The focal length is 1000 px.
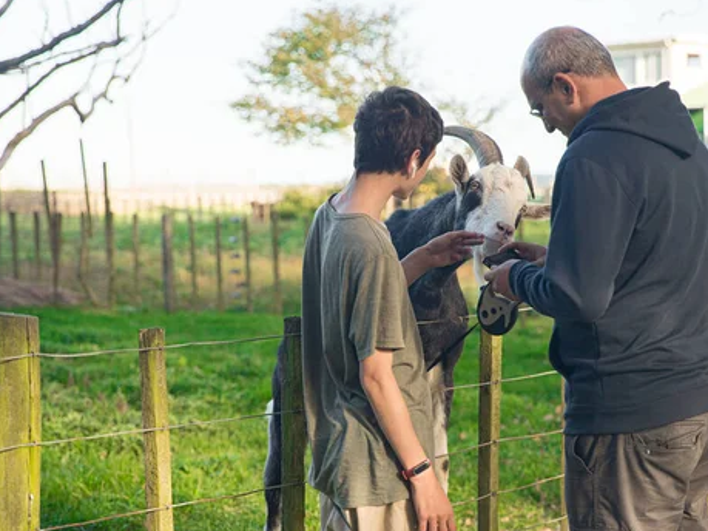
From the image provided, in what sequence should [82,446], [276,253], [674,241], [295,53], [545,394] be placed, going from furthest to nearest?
1. [295,53]
2. [276,253]
3. [545,394]
4. [82,446]
5. [674,241]

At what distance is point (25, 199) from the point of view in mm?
30626

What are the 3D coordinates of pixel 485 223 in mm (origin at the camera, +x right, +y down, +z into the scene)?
(626, -203, 4781)

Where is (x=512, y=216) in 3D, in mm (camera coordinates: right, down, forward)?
(781, -239, 4922)

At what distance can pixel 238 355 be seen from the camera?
11282 mm

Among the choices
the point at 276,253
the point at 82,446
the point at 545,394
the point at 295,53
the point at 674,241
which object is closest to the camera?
the point at 674,241

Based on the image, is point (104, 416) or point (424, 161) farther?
point (104, 416)

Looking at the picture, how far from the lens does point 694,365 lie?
2720 mm

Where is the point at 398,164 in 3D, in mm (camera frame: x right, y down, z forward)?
(124, -279, 2771)

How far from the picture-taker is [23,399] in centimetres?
293

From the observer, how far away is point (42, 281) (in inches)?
723

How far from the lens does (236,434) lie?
7.89 m

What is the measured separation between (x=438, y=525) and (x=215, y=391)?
267 inches

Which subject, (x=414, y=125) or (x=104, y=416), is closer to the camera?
(x=414, y=125)

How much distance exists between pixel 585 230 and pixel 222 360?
343 inches

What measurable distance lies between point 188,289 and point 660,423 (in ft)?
53.0

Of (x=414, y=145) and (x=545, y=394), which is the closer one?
(x=414, y=145)

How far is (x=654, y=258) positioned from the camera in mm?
2619

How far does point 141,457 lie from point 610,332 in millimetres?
5100

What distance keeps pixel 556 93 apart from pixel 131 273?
17.8 meters

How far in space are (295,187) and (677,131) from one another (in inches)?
1125

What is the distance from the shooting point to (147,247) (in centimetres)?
2341

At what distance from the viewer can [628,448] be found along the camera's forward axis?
8.83ft
